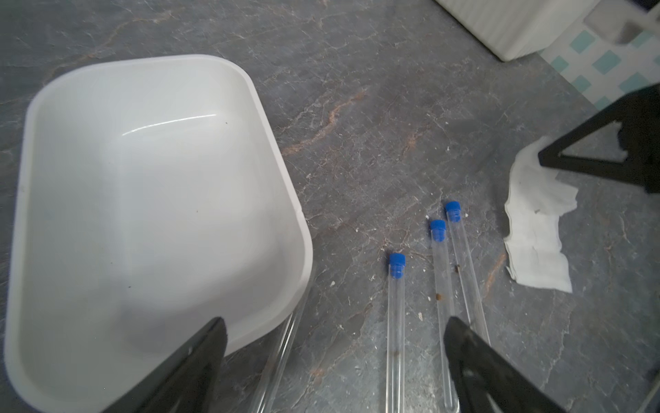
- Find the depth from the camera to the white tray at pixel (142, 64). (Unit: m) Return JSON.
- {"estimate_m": 0.204}
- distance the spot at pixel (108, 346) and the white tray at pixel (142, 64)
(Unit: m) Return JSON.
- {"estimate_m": 0.210}
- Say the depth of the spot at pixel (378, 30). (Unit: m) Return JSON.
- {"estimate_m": 0.421}
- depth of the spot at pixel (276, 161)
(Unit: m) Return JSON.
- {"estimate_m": 0.186}
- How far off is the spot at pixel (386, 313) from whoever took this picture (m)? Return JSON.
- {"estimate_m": 0.215}
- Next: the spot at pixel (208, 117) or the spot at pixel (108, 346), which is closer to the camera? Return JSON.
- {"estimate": "spot at pixel (108, 346)"}
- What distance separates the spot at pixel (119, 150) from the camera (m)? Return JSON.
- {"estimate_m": 0.224}
